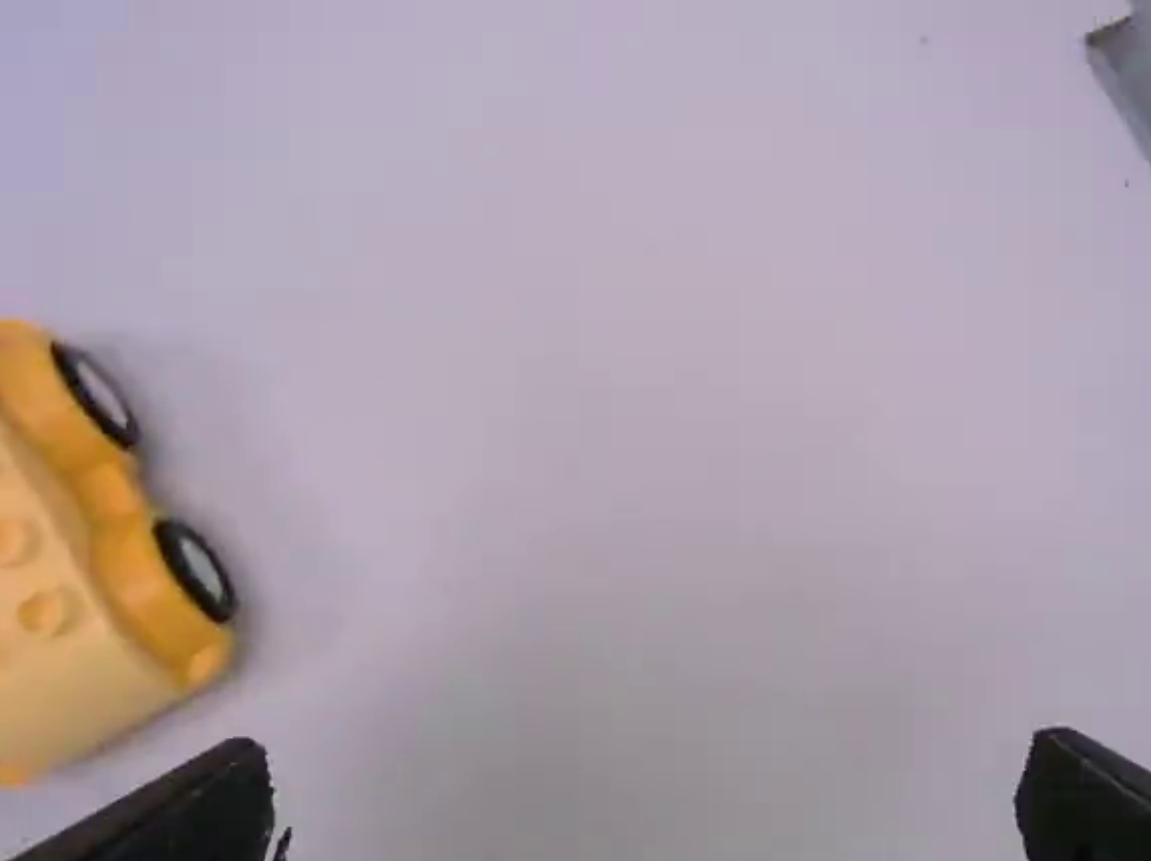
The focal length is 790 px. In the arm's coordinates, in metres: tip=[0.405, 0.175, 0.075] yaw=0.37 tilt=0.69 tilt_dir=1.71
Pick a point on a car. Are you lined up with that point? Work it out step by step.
Car: at (91, 583)
Going straight down, the gripper lands at: (570, 716)
Error right in the image ≈ -0.100 m
Error up in the image ≈ 0.029 m
Image right, in the arm's axes = (cos(yaw), sin(yaw)) = (cos(0.37), sin(0.37)) = (0.932, 0.362)
Image up, in the arm's axes = (-sin(yaw), cos(yaw)) = (-0.362, 0.932)
Move = error right · image right + error up · image up = -0.100 · (0.932, 0.362) + 0.029 · (-0.362, 0.932) = (-0.104, -0.009) m
Goal = tip + move = (0.405, 0.175) + (-0.104, -0.009) = (0.301, 0.166) m
Length of the move = √((-0.104)² + (-0.009)²) = 0.104 m
Lined up (within 0.02 m)? 0.104 ≥ 0.02, so no
